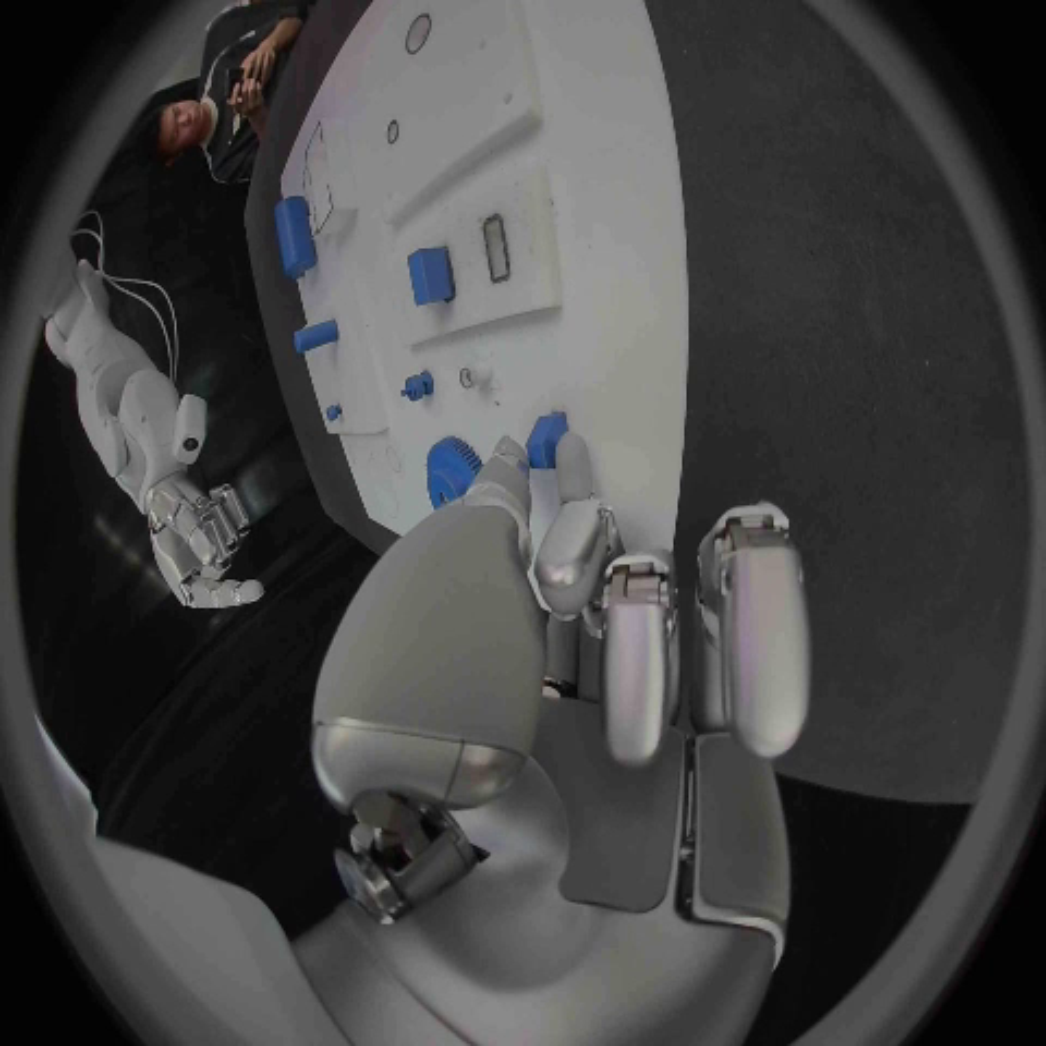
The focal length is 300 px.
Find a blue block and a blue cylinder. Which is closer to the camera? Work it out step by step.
Blue block: pixel (430, 266), depth ≈ 11.8 cm
Blue cylinder: pixel (299, 256), depth ≈ 17.9 cm
Compare the depths: 11.8 < 17.9
Closer to the camera: blue block
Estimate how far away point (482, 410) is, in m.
0.17
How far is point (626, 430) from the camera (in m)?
0.13
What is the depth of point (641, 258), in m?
0.09
